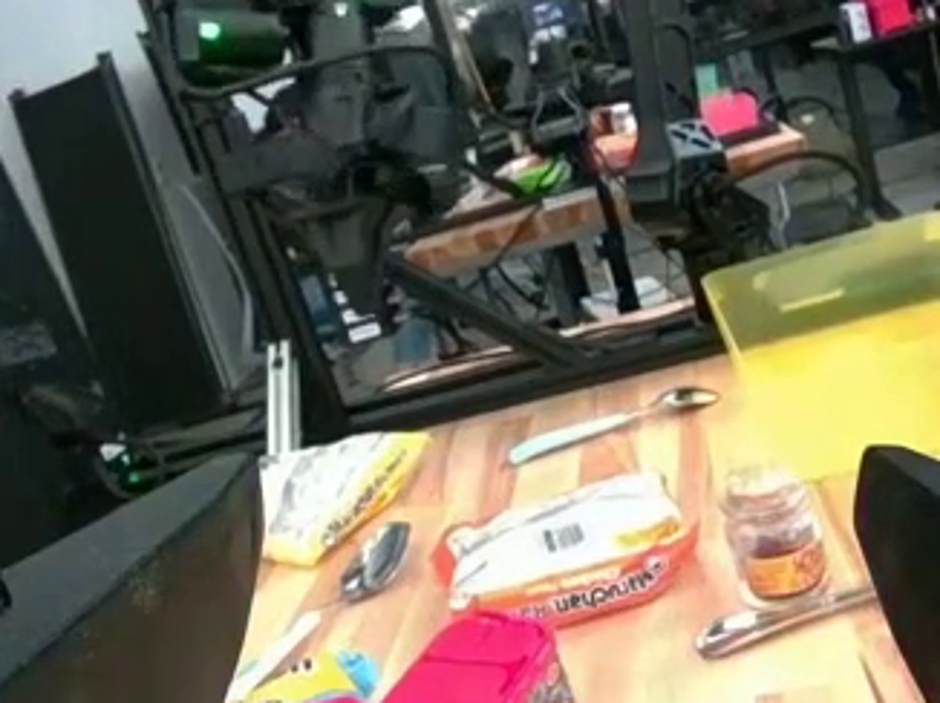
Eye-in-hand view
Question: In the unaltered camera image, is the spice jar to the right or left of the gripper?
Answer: right

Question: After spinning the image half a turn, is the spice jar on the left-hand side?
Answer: yes

